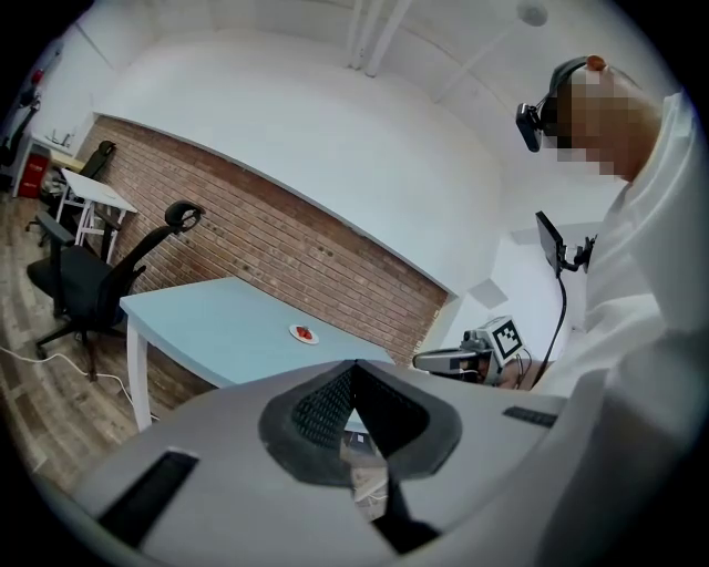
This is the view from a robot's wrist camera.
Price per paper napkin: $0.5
Query: How far is the spot at (402, 200) to the plate at (304, 333)? Answer in a sentence.
Result: My estimate is 103.2 centimetres.
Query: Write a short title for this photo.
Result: Gripper's View of a Workroom
Query: I'd like the distance from the camera to the plate at (304, 333). Tell me briefly.
Result: 75.9 centimetres from the camera.
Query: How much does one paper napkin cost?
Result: One paper napkin costs $0.5.
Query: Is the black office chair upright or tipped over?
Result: The black office chair is upright on its base.
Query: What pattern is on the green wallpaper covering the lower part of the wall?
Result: The lower part of the wall isn't covered in green wallpaper; it is reddish-brown brick.
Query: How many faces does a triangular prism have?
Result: Five faces
Query: I'd like the distance from the camera to the spot at (350, 303). Tell me briefly.
Result: 118.5 centimetres, roughly.
Query: Give me the range from the camera to the spot at (402, 200). Tell me briefly.
Result: 106.6 centimetres from the camera.
